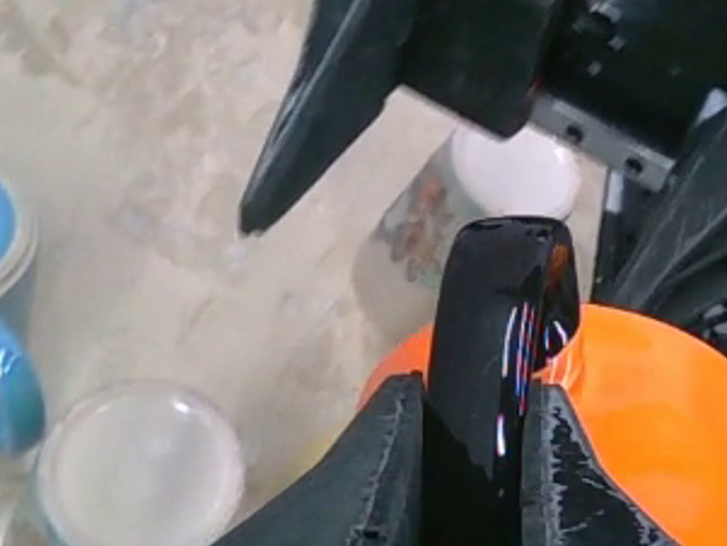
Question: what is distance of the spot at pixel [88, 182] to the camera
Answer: Around 61.4 cm.

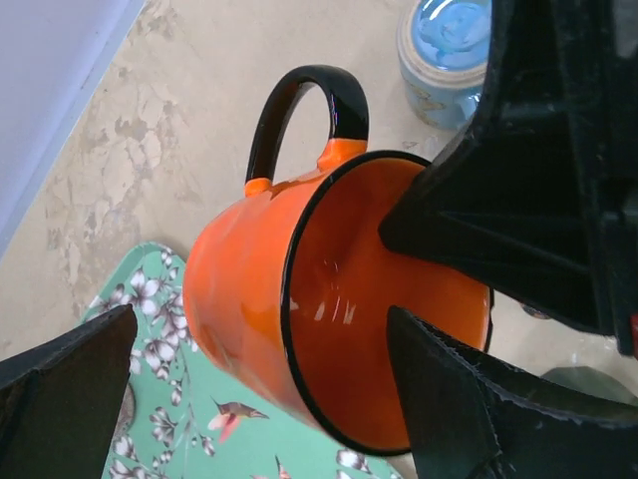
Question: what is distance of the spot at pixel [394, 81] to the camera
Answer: Around 41.8 cm.

